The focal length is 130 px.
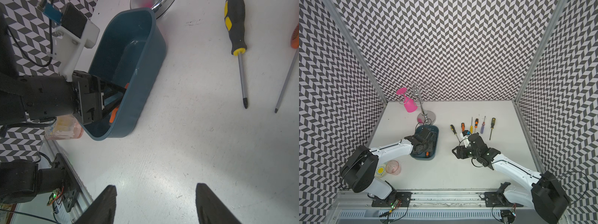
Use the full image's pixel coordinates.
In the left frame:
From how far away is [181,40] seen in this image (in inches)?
9.69

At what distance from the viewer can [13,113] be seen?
14.6cm

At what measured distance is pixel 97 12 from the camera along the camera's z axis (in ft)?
1.653

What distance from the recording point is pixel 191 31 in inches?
9.42

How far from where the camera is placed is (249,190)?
0.145 metres

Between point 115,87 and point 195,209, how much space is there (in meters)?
0.225

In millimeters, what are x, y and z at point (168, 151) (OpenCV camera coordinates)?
(32, 63, 210)

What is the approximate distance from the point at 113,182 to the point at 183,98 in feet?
0.718

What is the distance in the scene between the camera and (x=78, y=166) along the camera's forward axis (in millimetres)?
345

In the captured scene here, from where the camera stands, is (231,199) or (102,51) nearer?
(231,199)

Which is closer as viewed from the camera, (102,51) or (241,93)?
(241,93)

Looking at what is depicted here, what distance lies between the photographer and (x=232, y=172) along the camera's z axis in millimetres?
158

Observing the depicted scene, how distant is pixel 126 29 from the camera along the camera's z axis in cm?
30.2

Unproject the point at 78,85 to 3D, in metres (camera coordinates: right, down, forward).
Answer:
(-0.101, -0.035, 0.176)

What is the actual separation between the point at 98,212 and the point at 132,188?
0.191 m

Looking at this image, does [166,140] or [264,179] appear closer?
[264,179]

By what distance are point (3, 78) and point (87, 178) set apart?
0.868ft

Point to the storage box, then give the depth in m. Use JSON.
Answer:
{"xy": [144, 93], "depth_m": 0.244}
